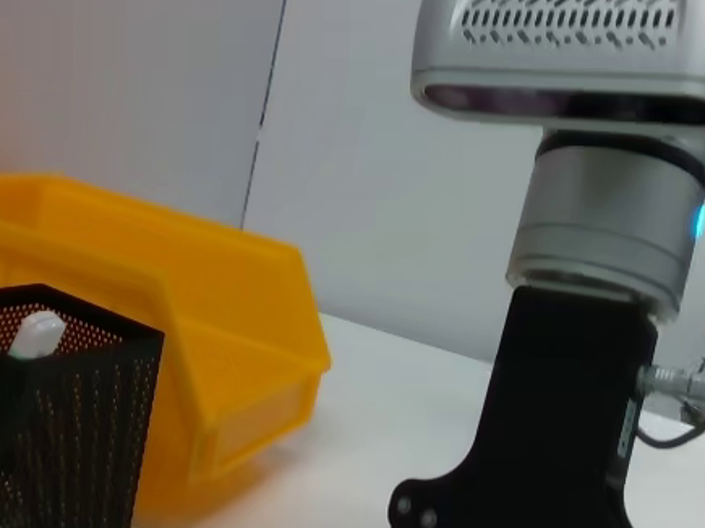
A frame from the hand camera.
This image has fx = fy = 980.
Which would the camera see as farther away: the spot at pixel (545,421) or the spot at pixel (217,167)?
spot at pixel (217,167)
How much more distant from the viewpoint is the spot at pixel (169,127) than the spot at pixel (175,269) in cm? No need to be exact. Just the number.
20
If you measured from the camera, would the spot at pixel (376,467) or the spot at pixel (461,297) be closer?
spot at pixel (376,467)
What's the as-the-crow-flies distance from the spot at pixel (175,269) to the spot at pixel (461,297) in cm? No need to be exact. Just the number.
38
